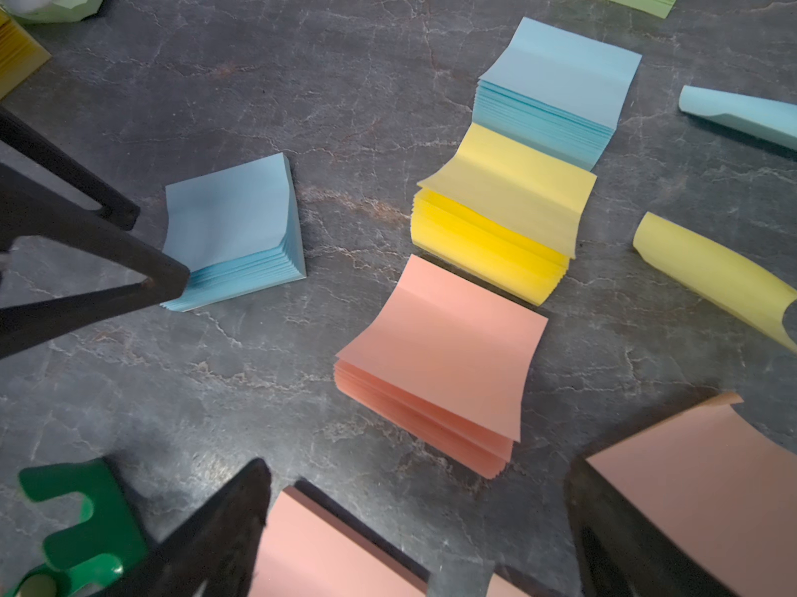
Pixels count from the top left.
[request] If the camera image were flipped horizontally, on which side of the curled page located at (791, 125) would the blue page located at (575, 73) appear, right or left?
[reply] right
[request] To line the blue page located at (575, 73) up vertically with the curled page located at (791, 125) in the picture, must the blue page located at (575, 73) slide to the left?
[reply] no
